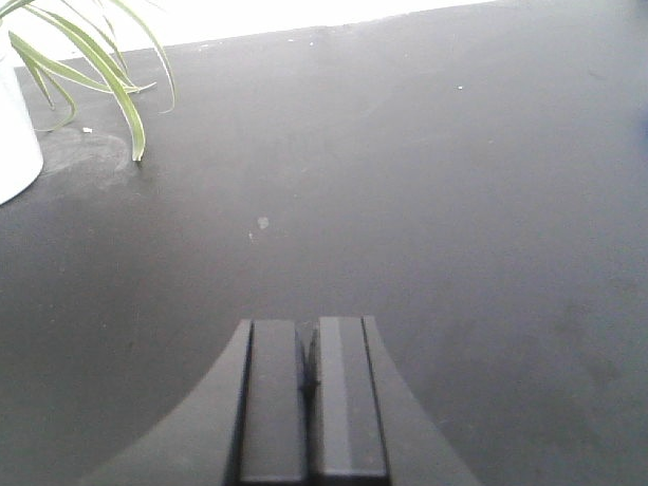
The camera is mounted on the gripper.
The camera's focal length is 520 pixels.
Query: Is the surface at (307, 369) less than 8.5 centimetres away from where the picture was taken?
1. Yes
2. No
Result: 2. No
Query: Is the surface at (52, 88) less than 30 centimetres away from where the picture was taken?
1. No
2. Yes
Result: 1. No
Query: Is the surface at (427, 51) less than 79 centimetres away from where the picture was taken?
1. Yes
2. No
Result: 1. Yes
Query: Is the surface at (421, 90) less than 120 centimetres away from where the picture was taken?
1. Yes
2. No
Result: 1. Yes
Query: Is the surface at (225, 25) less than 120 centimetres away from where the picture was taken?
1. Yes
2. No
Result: 1. Yes
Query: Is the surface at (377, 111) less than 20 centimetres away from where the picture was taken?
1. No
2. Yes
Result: 1. No
